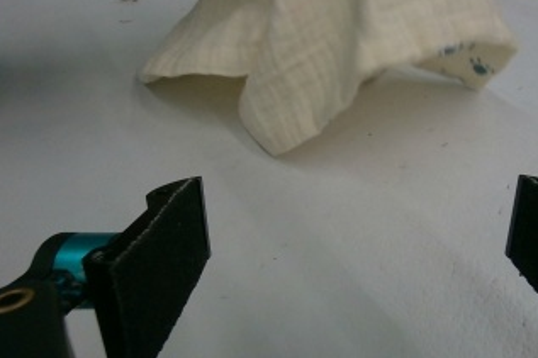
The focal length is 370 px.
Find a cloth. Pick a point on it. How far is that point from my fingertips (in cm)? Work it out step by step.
Where the fingertips would meet: pixel (347, 202), depth ≈ 11.2 cm
Cloth: pixel (304, 33), depth ≈ 18.9 cm
Ahead = object depth − fingertip depth = 18.9 − 11.2 = 7.7 cm
Right of the fingertips ≈ -1.6 cm
Down from the fingertips ≈ -8.2 cm
Total distance = √(ahead² + right² + down²) = √(7.7² + (-1.6)² + (-8.2)²) = 11.4 cm
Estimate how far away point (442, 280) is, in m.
0.157
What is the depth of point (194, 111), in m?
0.243
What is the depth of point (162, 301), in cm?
7.5
